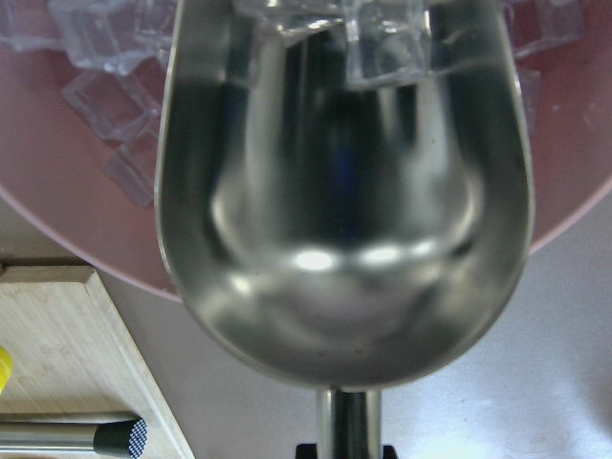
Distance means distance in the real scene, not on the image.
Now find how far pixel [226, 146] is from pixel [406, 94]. The distance is about 5.4 cm.
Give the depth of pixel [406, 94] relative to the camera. Close to 12.8 cm.
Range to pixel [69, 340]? The camera is 32.0 cm from pixel [69, 340].
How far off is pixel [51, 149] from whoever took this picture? Around 14.9 cm.
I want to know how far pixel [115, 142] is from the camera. The depth is 16.2 cm.
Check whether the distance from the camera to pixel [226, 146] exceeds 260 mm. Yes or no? No.
